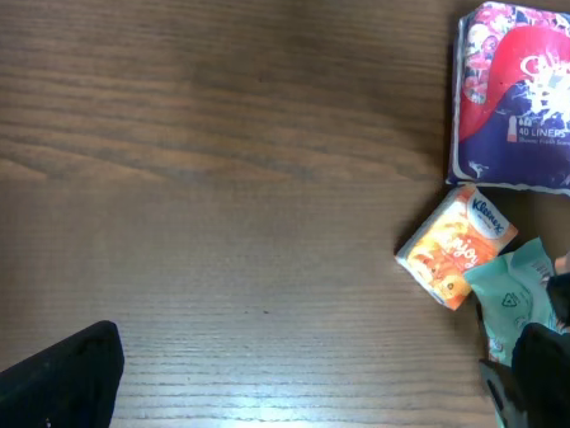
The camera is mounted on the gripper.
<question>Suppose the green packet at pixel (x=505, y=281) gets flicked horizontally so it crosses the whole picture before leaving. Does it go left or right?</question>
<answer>left</answer>
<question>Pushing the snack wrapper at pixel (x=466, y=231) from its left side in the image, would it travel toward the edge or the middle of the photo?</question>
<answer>the edge</answer>
